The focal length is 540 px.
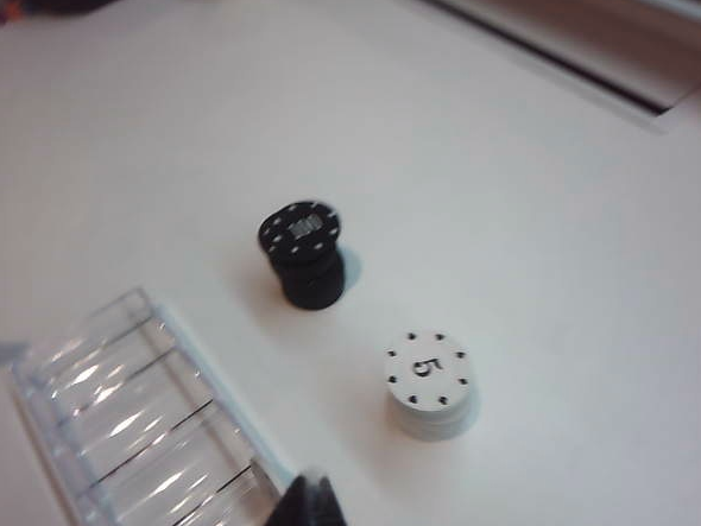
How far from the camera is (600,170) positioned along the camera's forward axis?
36.2 centimetres

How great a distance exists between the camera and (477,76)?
17.25 inches

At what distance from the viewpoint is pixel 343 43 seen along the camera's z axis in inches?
19.12

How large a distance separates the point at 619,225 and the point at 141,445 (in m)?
0.300

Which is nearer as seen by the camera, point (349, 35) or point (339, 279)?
point (339, 279)

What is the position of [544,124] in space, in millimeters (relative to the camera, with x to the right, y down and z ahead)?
(143, -102, 396)

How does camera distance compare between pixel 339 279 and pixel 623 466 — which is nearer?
pixel 623 466

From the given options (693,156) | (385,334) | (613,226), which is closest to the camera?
(385,334)

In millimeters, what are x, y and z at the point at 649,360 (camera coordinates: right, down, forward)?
(154, 50, 277)

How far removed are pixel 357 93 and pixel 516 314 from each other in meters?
0.233

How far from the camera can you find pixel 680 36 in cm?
44.8

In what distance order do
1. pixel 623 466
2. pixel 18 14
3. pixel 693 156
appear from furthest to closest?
pixel 18 14 → pixel 693 156 → pixel 623 466

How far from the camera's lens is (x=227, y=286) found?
33.0cm

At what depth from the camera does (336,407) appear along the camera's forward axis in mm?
277

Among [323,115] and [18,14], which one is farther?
[18,14]

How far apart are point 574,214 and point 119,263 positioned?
291 mm

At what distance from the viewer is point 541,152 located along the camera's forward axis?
1.239ft

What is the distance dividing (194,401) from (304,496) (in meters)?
0.215

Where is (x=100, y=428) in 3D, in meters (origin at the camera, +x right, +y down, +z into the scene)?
(-0.128, 0.085, 0.280)

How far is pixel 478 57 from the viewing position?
45.4 centimetres

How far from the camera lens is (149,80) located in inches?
18.62

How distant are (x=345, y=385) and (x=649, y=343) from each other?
0.162m

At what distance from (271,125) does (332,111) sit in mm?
49
